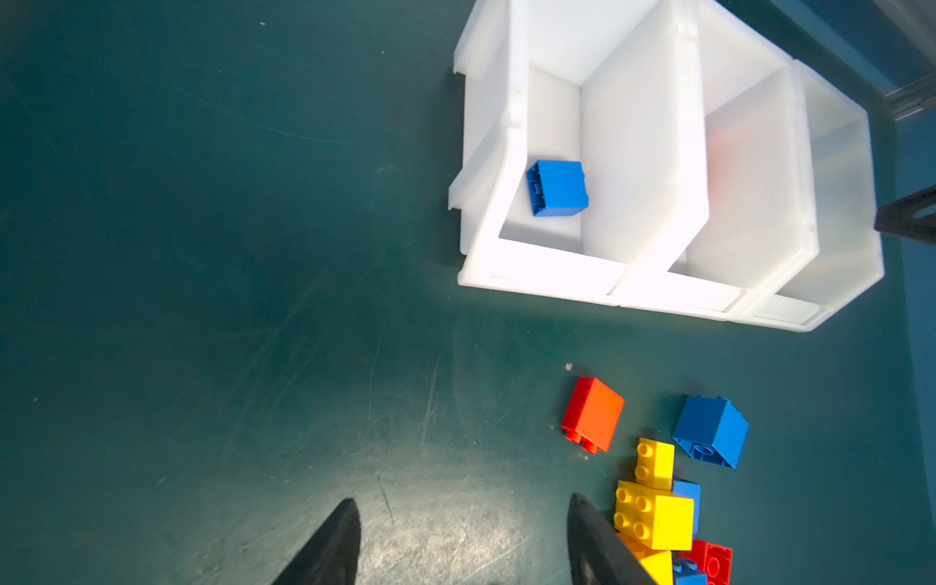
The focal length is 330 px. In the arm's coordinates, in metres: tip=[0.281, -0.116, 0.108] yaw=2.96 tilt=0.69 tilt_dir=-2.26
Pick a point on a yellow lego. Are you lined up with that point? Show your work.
Yellow lego: at (653, 511)
Where the gripper would land, going straight down: (393, 430)
Gap right in the image ≈ 0.167 m
Gap up in the image ≈ -0.057 m
Image right, in the arm's axes = (cos(yaw), sin(yaw)) = (cos(2.96), sin(2.96)) = (-0.984, 0.181)
Image up, in the arm's axes = (-sin(yaw), cos(yaw)) = (-0.181, -0.984)
Move = gap right * image right + gap up * image up = 0.167 * (-0.984, 0.181) + (-0.057) * (-0.181, -0.984) = (-0.154, 0.086) m
Goal = tip + move = (0.281, -0.116) + (-0.154, 0.086) = (0.127, -0.030) m
Distance to move = sqrt((-0.154)^2 + 0.086^2) = 0.176 m
Lined up (within 0.02 m)? 0.176 >= 0.02, so no
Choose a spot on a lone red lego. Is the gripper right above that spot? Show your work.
Lone red lego: at (593, 412)
Where the gripper would land, going straight down: (393, 430)
Gap right in the image ≈ 0.132 m
Gap up in the image ≈ 0.003 m
Image right, in the arm's axes = (cos(yaw), sin(yaw)) = (cos(2.96), sin(2.96)) = (-0.984, 0.181)
Image up, in the arm's axes = (-sin(yaw), cos(yaw)) = (-0.181, -0.984)
Move = gap right * image right + gap up * image up = 0.132 * (-0.984, 0.181) + 0.003 * (-0.181, -0.984) = (-0.130, 0.021) m
Goal = tip + move = (0.281, -0.116) + (-0.130, 0.021) = (0.151, -0.095) m
Distance to move = sqrt((-0.130)^2 + 0.021^2) = 0.132 m
Lined up (within 0.02 m)? 0.132 >= 0.02, so no
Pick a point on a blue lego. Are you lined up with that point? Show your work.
Blue lego: at (712, 430)
Where the gripper would land, going straight down: (393, 430)
Gap right in the image ≈ 0.237 m
Gap up in the image ≈ -0.015 m
Image right, in the arm's axes = (cos(yaw), sin(yaw)) = (cos(2.96), sin(2.96)) = (-0.984, 0.181)
Image up, in the arm's axes = (-sin(yaw), cos(yaw)) = (-0.181, -0.984)
Move = gap right * image right + gap up * image up = 0.237 * (-0.984, 0.181) + (-0.015) * (-0.181, -0.984) = (-0.230, 0.058) m
Goal = tip + move = (0.281, -0.116) + (-0.230, 0.058) = (0.051, -0.058) m
Distance to move = sqrt((-0.230)^2 + 0.058^2) = 0.237 m
Lined up (within 0.02 m)? 0.237 >= 0.02, so no
